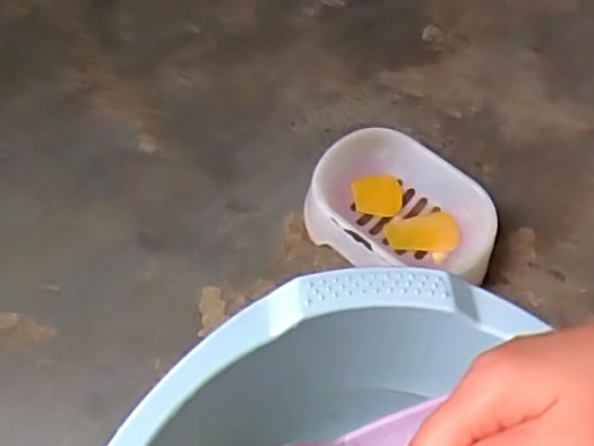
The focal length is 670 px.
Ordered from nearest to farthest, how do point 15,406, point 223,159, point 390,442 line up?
1. point 390,442
2. point 15,406
3. point 223,159

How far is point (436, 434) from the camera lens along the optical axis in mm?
259

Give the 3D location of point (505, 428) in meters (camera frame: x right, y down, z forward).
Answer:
(0.076, 0.075, 0.249)

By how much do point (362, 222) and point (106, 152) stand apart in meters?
0.251

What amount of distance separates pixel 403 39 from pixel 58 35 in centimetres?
37.1

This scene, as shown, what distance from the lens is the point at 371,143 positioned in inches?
22.88

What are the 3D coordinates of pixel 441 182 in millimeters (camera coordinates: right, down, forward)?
(124, -35, 575)

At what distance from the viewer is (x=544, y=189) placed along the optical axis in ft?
2.062

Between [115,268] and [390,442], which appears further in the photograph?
[115,268]

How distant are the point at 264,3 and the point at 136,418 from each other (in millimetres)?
518

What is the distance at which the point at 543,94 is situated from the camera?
69.4 cm

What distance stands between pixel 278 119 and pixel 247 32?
120 mm

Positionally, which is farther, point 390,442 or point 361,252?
point 361,252

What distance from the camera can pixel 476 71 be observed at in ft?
2.301

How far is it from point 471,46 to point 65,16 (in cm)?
44.1

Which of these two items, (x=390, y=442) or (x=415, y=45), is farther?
(x=415, y=45)

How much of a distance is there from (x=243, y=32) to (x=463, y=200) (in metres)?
0.307

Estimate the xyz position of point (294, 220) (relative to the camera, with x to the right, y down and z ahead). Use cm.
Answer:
(-0.2, -0.3, 60.8)

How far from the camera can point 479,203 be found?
0.553 meters

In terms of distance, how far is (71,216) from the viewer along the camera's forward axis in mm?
597

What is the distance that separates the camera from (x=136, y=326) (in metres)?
0.552

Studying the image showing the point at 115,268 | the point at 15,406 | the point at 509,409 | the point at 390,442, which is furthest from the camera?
the point at 115,268

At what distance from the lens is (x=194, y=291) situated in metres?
0.572
